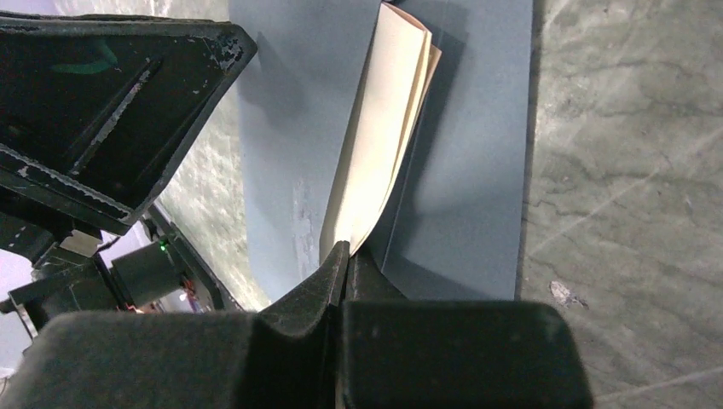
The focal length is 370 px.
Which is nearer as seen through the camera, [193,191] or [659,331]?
[659,331]

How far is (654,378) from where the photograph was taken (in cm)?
8.5

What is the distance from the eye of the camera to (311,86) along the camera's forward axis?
13.7cm

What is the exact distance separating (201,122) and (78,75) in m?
0.038

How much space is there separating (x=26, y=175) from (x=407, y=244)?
115mm

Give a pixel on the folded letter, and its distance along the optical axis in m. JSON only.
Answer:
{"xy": [379, 145], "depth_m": 0.121}

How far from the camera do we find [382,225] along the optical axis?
139 mm

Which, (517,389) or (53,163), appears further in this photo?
(53,163)

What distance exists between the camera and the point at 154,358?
0.101ft

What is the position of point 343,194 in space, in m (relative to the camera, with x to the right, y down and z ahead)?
(-0.010, -0.003, 0.147)

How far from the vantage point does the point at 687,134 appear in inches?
2.54

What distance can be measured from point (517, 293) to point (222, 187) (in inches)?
8.31

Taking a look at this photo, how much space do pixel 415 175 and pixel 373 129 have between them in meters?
0.021

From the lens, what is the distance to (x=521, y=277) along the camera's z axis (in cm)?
10.2

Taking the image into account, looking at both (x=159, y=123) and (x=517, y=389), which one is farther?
(x=159, y=123)

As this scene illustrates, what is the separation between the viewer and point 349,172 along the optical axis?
0.456 feet

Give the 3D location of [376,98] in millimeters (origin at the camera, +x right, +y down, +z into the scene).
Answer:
(3, -32, 114)

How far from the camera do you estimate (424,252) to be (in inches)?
5.02
